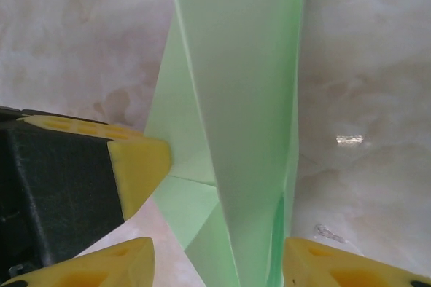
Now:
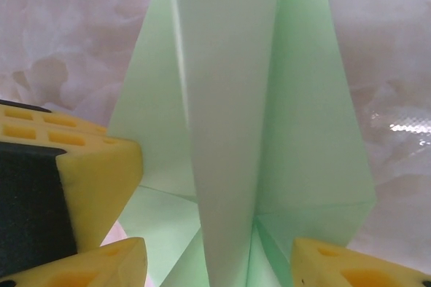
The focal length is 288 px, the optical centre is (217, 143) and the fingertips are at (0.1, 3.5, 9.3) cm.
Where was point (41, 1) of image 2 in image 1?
[112, 52]
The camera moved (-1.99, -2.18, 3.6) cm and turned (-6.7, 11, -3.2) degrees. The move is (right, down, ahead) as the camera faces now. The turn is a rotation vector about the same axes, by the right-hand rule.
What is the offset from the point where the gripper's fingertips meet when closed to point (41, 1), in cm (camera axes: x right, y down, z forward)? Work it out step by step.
In image 1: (112, 52)
Lens distortion: small
Without the rotation = (112, 52) rotated by (6.7, -11, 3.2) degrees = (44, -6)
Shift in y = -6 − 1 = -7 px, too small to triangulate
Estimated depth ≈ 14.5 cm
Right of the camera = (x − centre x) × depth / focal length = (41 − 217) × 14.5 / 288 = -8.9 cm
Down from the camera = (y − centre y) × depth / focal length = (1 − 143) × 14.5 / 288 = -7.1 cm
From the fingertips = (right, down, depth) − fingertips = (-8.9, -7.1, 14.5) − (0.1, 3.5, 9.3) = (-9.0, -10.6, 5.2) cm
Between the fingers? no
